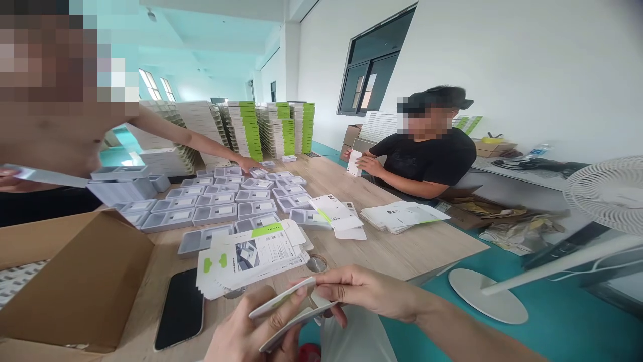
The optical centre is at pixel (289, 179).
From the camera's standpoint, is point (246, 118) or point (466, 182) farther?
point (466, 182)

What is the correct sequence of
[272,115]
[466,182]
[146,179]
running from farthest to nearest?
1. [466,182]
2. [272,115]
3. [146,179]

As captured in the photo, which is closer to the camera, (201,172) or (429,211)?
(429,211)

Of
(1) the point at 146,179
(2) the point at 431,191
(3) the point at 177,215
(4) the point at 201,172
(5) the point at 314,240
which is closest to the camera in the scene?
(5) the point at 314,240

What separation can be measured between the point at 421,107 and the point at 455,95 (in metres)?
0.107

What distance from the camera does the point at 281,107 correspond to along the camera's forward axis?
101.0 centimetres

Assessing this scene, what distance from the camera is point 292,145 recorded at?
1102 mm

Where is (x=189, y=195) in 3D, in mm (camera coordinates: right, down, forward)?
(-430, 94, 670)

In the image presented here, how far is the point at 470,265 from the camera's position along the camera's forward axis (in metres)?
1.227

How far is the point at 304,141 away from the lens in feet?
3.966

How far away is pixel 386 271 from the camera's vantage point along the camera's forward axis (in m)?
0.382

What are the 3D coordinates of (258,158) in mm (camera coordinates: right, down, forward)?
(-213, -182, 1057)

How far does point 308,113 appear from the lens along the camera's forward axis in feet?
3.495

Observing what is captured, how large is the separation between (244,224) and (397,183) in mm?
725

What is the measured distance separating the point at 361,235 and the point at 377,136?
6.612ft

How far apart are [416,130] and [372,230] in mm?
669

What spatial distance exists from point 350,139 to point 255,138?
1933 millimetres

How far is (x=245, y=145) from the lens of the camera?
988 mm

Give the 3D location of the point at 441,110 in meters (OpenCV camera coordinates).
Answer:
(0.661, -0.392, 0.677)

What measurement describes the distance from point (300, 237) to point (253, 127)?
836 mm

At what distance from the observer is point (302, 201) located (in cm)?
62.2

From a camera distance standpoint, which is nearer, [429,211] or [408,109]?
[429,211]

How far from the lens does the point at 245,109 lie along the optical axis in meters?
0.864
